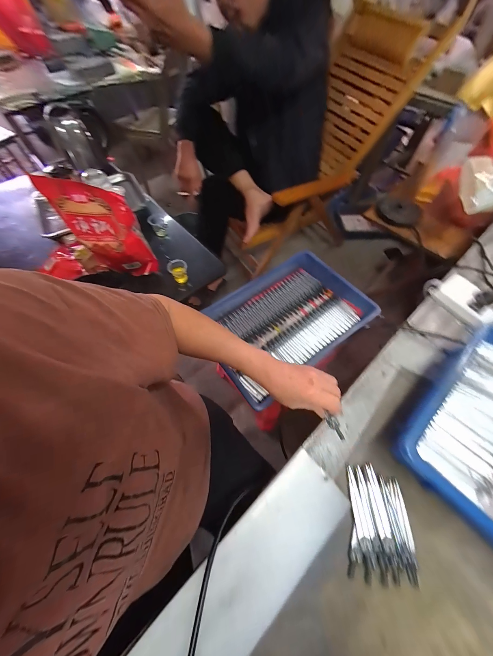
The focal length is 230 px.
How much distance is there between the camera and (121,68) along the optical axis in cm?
136.5

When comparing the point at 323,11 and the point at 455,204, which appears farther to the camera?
the point at 455,204

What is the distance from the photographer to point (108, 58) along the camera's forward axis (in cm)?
133.5

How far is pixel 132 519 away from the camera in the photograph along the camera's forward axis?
0.684ft

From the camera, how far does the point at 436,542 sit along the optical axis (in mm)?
306

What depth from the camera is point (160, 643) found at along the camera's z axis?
0.829 ft

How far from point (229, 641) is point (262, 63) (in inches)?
47.51

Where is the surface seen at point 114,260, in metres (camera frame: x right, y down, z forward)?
(-0.354, -0.182, 0.610)

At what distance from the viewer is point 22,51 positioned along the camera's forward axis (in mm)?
1252

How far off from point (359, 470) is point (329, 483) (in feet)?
0.163

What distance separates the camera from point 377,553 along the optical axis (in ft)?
0.952

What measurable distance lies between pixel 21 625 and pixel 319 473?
32.0 cm

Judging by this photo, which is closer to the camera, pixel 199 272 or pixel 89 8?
pixel 199 272

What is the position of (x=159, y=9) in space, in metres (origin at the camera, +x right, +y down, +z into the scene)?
(-0.163, -0.598, 0.425)

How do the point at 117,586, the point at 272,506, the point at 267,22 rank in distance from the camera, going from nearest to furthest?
the point at 117,586, the point at 272,506, the point at 267,22

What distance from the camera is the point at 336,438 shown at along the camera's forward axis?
0.362 meters

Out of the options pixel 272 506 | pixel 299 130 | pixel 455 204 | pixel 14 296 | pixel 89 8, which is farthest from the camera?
pixel 89 8

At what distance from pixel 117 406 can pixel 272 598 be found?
30.4 cm

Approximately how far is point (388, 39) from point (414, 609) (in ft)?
5.138

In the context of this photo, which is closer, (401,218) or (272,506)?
(272,506)

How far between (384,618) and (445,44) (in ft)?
4.764

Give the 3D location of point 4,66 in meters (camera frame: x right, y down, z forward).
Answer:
(-1.415, -1.531, 1.325)

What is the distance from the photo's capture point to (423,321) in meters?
0.459
